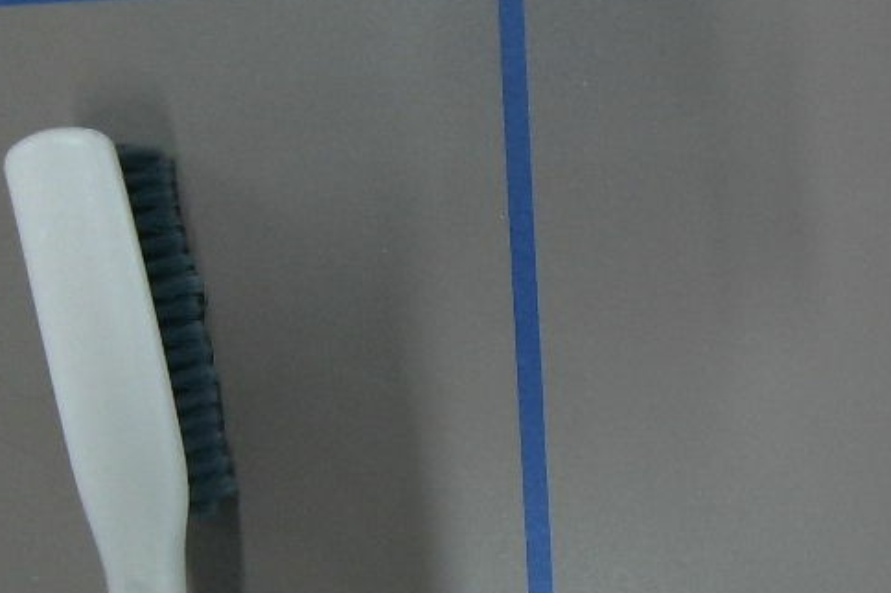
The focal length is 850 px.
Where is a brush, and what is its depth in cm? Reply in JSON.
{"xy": [113, 273], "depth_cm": 29.4}
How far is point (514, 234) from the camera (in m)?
0.339
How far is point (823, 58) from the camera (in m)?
0.336
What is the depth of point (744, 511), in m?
0.343
